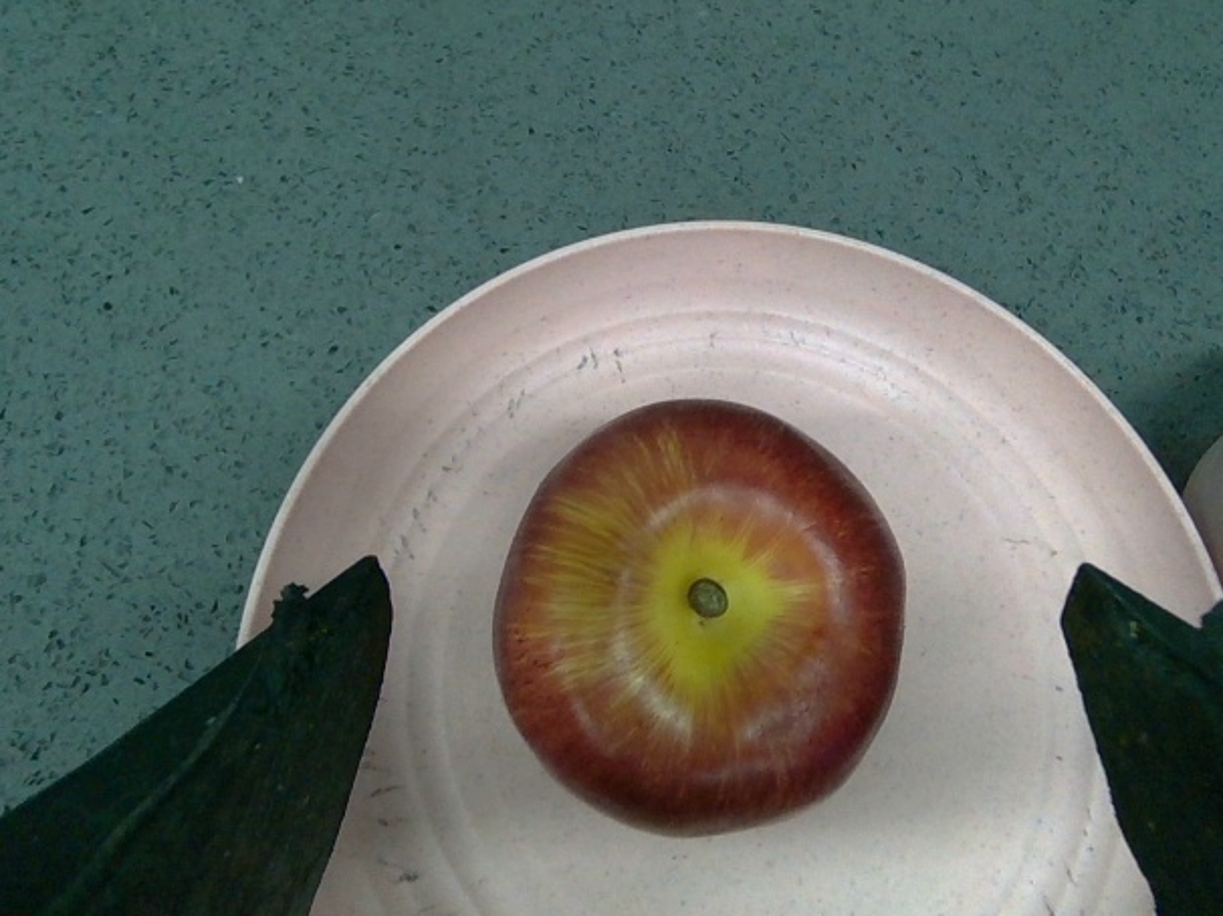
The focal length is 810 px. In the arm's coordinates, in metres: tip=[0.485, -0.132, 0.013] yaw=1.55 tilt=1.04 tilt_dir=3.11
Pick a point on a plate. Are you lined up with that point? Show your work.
Plate: at (969, 454)
Spot straight below the gripper: (699, 658)
Offset right in the image ≈ 0.082 m
Offset up in the image ≈ 0.072 m
Image right, in the arm's axes = (cos(yaw), sin(yaw)) = (cos(1.55), sin(1.55)) = (0.021, 1.000)
Image up, in the arm's axes = (-sin(yaw), cos(yaw)) = (-1.000, 0.021)
Move = offset right × image right + offset up × image up = 0.082 × (0.021, 1.000) + 0.072 × (-1.000, 0.021) = (-0.070, 0.084) m
New position = tip + move = (0.485, -0.132) + (-0.070, 0.084) = (0.415, -0.048) m
Length of the move = √((-0.070)² + 0.084²) = 0.109 m
Lined up (within 0.02 m)? 0.109 ≥ 0.02, so no
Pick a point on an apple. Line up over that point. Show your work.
Apple: at (699, 614)
Spot straight below the gripper: (699, 658)
Offset right in the image ≈ 0.000 m
Offset up in the image ≈ 0.007 m
Image right, in the arm's axes = (cos(yaw), sin(yaw)) = (cos(1.55), sin(1.55)) = (0.021, 1.000)
Image up, in the arm's axes = (-sin(yaw), cos(yaw)) = (-1.000, 0.021)
Move = offset right × image right + offset up × image up = 0.000 × (0.021, 1.000) + 0.007 × (-1.000, 0.021) = (-0.007, 0.000) m
New position = tip + move = (0.485, -0.132) + (-0.007, 0.000) = (0.478, -0.132) m
Length of the move = √((-0.007)² + 0.000²) = 0.007 m
Lined up to begin with (within 0.02 m)? 0.007 < 0.02, so yes
